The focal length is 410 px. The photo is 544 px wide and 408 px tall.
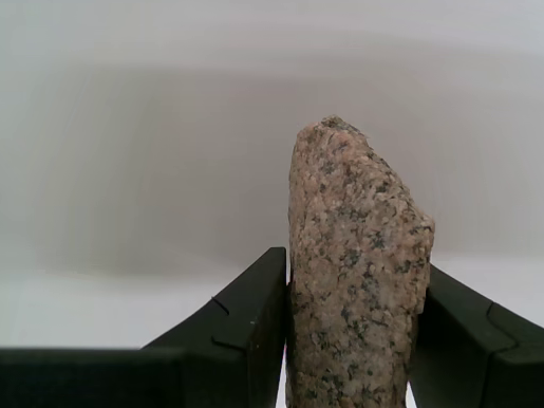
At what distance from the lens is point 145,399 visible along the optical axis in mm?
37

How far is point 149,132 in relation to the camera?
14.1 cm

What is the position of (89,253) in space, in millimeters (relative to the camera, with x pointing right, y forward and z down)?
(-59, 139, 16)

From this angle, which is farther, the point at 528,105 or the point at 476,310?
the point at 528,105

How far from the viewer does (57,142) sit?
140 mm

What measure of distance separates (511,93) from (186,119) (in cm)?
12.0

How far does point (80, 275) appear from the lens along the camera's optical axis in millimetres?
139

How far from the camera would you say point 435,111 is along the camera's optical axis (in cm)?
14.5

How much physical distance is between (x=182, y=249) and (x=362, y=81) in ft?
0.282

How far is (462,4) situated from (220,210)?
11.8 centimetres

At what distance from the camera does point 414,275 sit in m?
0.073

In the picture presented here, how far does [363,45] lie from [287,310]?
101mm

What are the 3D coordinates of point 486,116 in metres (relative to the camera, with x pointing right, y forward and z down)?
(0.080, 0.146, -0.032)

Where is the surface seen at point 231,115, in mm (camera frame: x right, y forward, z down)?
(-14, 142, -30)

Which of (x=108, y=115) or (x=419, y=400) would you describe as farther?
(x=108, y=115)

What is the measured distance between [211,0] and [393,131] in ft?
0.258

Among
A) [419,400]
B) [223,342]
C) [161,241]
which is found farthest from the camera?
[161,241]

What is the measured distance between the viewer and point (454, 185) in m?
0.145

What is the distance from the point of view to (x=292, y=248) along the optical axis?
91 mm

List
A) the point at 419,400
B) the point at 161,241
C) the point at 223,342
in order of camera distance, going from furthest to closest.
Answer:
the point at 161,241, the point at 419,400, the point at 223,342

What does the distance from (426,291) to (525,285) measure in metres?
0.094

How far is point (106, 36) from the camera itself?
5.55 inches

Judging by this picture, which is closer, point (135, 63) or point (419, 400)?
point (419, 400)
